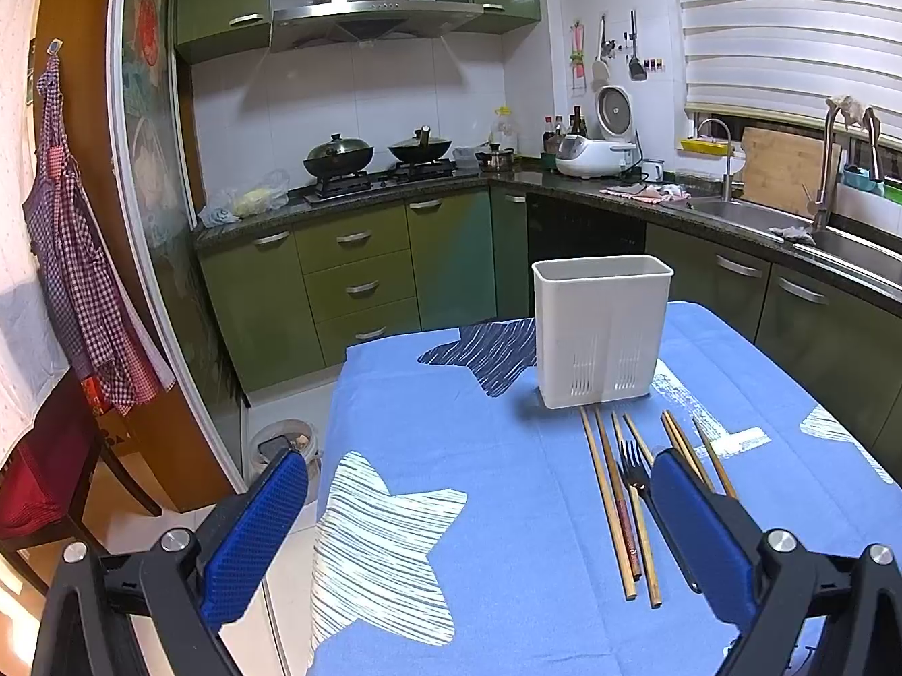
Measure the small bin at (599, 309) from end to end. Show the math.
Real span ≈ 16.5 cm
Endpoints: (602, 257), (609, 400)
Span in the image = √((609 - 602)² + (400 - 257)²) = 143 px
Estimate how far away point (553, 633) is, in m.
0.239
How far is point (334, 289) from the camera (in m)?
1.662
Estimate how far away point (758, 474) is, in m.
0.337
